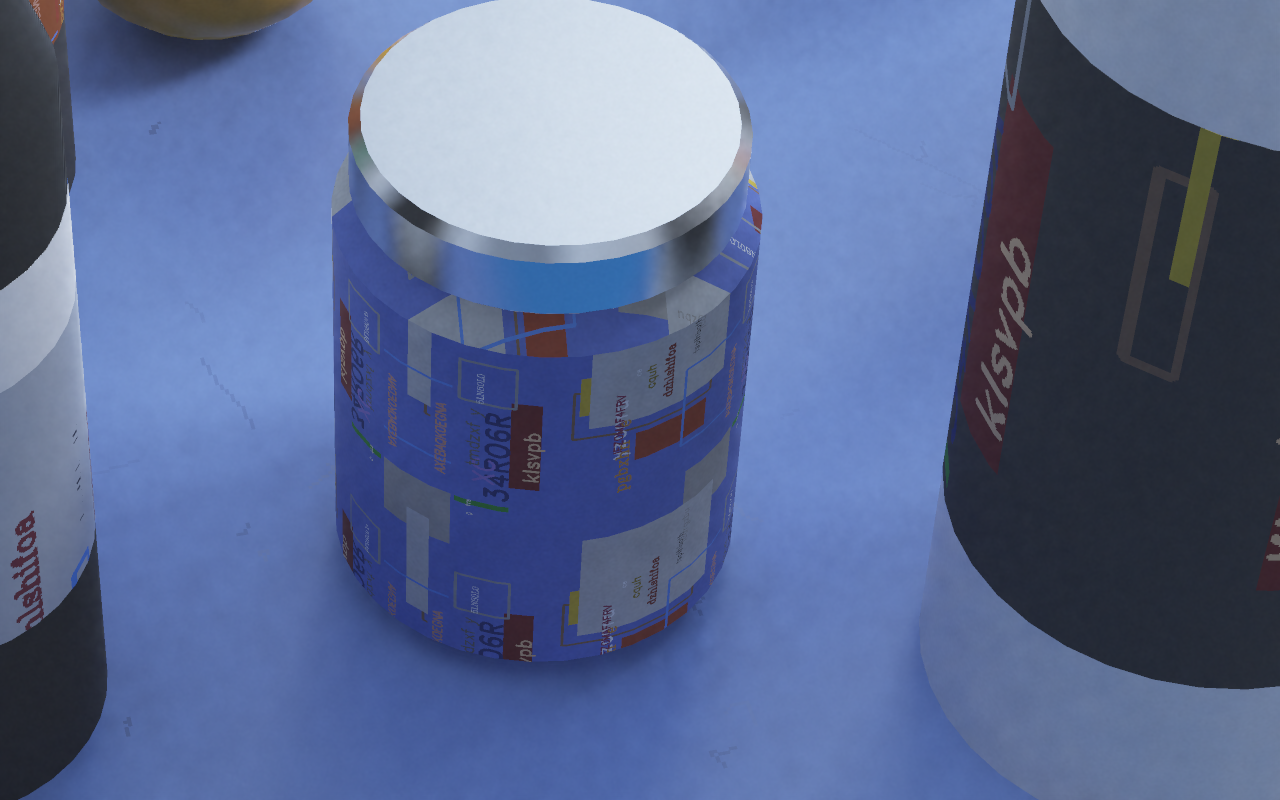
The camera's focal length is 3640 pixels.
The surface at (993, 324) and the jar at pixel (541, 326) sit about 0.073 metres from each other.
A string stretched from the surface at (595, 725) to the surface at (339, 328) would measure 0.084 metres.
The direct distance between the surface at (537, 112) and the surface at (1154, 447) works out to 0.116 metres.
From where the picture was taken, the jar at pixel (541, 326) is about 0.585 metres away.
